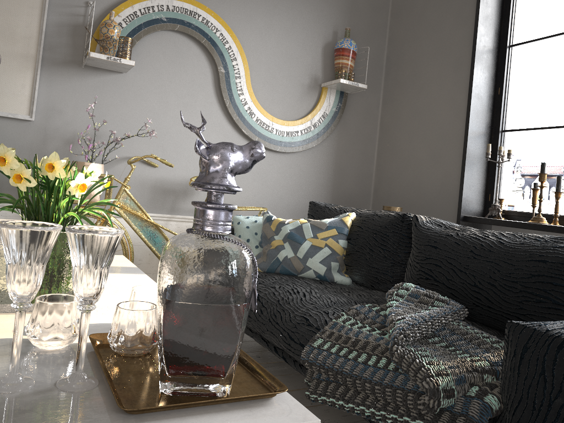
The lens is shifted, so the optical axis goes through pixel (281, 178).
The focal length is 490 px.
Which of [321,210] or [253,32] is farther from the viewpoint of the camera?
[253,32]

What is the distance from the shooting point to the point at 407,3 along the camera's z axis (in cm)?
399

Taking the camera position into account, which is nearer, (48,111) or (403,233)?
(403,233)

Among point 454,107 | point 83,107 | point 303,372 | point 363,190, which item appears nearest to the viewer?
point 303,372

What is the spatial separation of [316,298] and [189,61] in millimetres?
2035

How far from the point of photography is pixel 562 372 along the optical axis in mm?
983

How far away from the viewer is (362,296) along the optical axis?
2094 millimetres

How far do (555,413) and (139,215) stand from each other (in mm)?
2476

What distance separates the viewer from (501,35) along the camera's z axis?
11.1ft

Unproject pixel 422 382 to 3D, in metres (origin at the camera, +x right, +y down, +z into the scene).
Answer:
(0.33, 0.48, 1.15)

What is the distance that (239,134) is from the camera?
3534 millimetres

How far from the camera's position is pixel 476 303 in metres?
1.75

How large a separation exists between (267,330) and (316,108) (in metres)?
2.23

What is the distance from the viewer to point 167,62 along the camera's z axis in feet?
10.7

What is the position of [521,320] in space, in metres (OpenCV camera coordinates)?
(0.79, 0.47, 1.60)

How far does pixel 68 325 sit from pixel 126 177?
2.23m

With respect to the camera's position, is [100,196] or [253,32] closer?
[100,196]

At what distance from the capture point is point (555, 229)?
2705mm

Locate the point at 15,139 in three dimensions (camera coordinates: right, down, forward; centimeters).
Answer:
(-156, -23, 286)

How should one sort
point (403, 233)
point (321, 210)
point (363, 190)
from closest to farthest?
1. point (403, 233)
2. point (321, 210)
3. point (363, 190)

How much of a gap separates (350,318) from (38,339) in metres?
1.06

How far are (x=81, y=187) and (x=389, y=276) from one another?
1.58 m

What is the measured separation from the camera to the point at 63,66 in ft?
9.74
